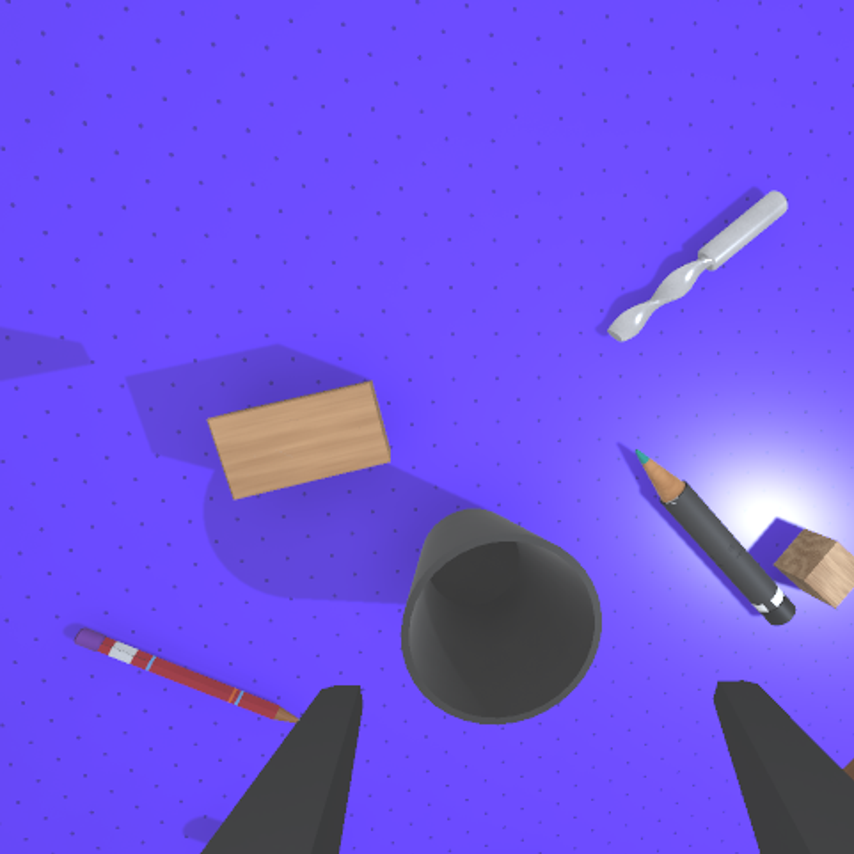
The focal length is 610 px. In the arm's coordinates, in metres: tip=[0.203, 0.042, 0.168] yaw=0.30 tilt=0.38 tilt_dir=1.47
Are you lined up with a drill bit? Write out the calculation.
Drill bit: at (705, 261)
Where the gripper would land: (468, 538)
Error right in the image ≈ 0.124 m
Error up in the image ≈ 0.116 m
Image right, in the arm's axes = (cos(yaw), sin(yaw)) = (cos(0.30), sin(0.30)) = (0.955, 0.296)
Image up, in the arm's axes = (-sin(yaw), cos(yaw)) = (-0.296, 0.955)
Move = error right * image right + error up * image up = 0.124 * (0.955, 0.296) + 0.116 * (-0.296, 0.955) = (0.084, 0.147) m
New position = tip + move = (0.203, 0.042) + (0.084, 0.147) = (0.287, 0.189) m
Length of the move = sqrt(0.084^2 + 0.147^2) = 0.169 m
Lined up (within 0.02 m)? 0.169 >= 0.02, so no
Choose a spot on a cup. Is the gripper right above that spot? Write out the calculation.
Cup: at (498, 620)
Where the gripper would land: (468, 538)
Error right in the image ≈ 0.019 m
Error up in the image ≈ -0.055 m
Image right, in the arm's axes = (cos(yaw), sin(yaw)) = (cos(0.30), sin(0.30)) = (0.955, 0.296)
Image up, in the arm's axes = (-sin(yaw), cos(yaw)) = (-0.296, 0.955)
Move = error right * image right + error up * image up = 0.019 * (0.955, 0.296) + (-0.055) * (-0.296, 0.955) = (0.034, -0.047) m
New position = tip + move = (0.203, 0.042) + (0.034, -0.047) = (0.237, -0.005) m
Length of the move = sqrt(0.034^2 + (-0.047)^2) = 0.058 m
Lined up (within 0.02 m)? 0.058 >= 0.02, so no
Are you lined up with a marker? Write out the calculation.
Marker: at (719, 544)
Where the gripper would land: (468, 538)
Error right in the image ≈ 0.139 m
Error up in the image ≈ -0.024 m
Image right, in the arm's axes = (cos(yaw), sin(yaw)) = (cos(0.30), sin(0.30)) = (0.955, 0.296)
Image up, in the arm's axes = (-sin(yaw), cos(yaw)) = (-0.296, 0.955)
Move = error right * image right + error up * image up = 0.139 * (0.955, 0.296) + (-0.024) * (-0.296, 0.955) = (0.140, 0.018) m
New position = tip + move = (0.203, 0.042) + (0.140, 0.018) = (0.343, 0.060) m
Length of the move = sqrt(0.140^2 + 0.018^2) = 0.141 m
Lined up (within 0.02 m)? 0.141 >= 0.02, so no
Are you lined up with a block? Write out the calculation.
Block: at (300, 439)
Where the gripper would land: (468, 538)
Error right in the image ≈ -0.065 m
Error up in the image ≈ 0.039 m
Image right, in the arm's axes = (cos(yaw), sin(yaw)) = (cos(0.30), sin(0.30)) = (0.955, 0.296)
Image up, in the arm's axes = (-sin(yaw), cos(yaw)) = (-0.296, 0.955)
Move = error right * image right + error up * image up = -0.065 * (0.955, 0.296) + 0.039 * (-0.296, 0.955) = (-0.074, 0.018) m
New position = tip + move = (0.203, 0.042) + (-0.074, 0.018) = (0.129, 0.060) m
Length of the move = sqrt((-0.074)^2 + 0.018^2) = 0.076 m
Lined up (within 0.02 m)? 0.076 >= 0.02, so no
